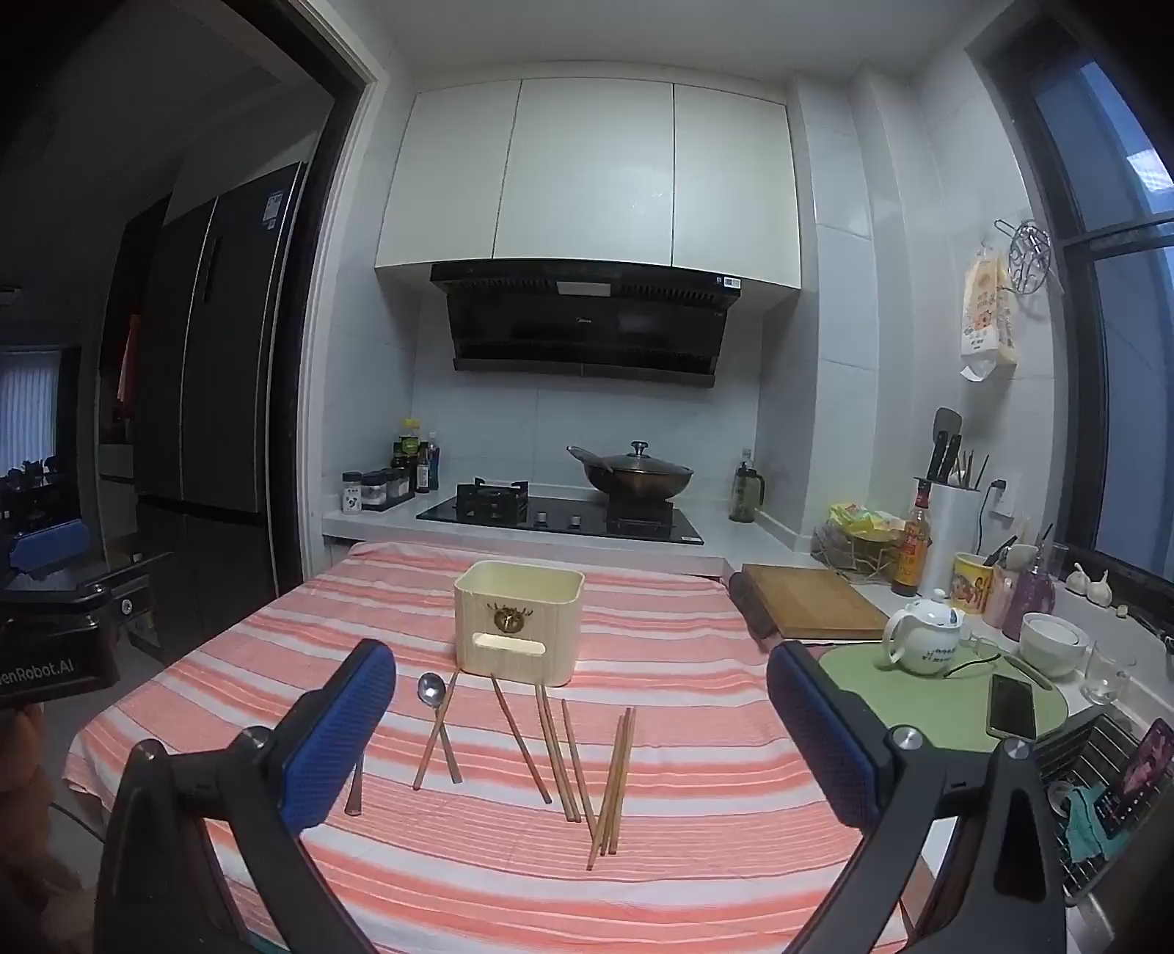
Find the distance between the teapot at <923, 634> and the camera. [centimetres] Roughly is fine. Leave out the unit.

42

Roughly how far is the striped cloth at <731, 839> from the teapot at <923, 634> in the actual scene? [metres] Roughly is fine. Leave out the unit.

0.35

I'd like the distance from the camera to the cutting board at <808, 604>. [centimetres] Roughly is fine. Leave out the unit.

68

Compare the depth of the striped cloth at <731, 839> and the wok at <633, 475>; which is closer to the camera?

striped cloth

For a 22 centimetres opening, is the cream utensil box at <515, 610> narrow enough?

yes

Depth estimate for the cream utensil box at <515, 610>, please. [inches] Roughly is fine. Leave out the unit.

21

